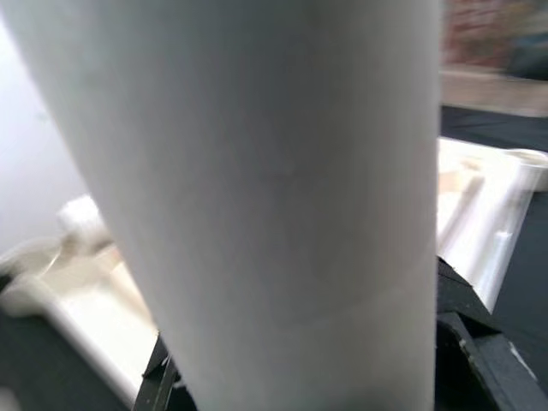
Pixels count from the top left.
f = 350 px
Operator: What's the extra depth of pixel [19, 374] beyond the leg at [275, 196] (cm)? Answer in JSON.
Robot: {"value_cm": 19.1}
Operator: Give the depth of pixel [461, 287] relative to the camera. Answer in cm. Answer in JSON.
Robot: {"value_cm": 7.5}
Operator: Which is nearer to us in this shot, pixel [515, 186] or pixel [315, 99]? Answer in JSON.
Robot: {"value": "pixel [315, 99]"}
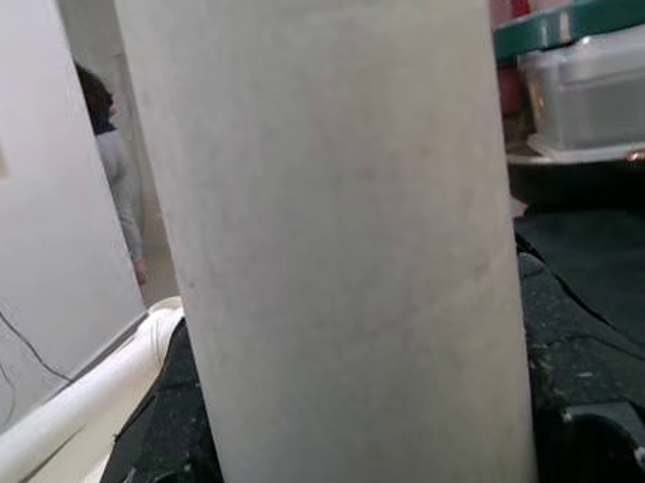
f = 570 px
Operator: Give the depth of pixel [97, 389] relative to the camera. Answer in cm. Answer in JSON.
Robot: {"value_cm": 45.8}
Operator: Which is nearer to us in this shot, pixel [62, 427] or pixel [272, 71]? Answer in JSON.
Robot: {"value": "pixel [272, 71]"}
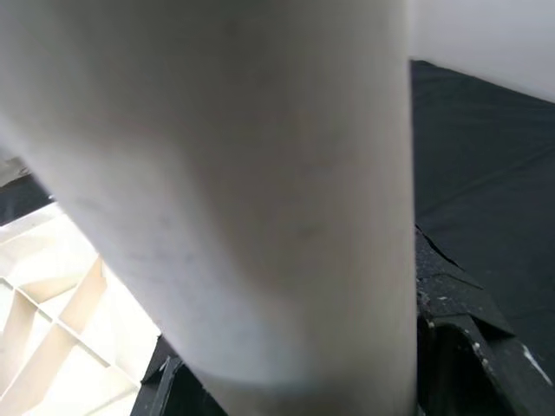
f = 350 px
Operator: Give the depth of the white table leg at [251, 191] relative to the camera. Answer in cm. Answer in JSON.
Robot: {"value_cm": 4.9}
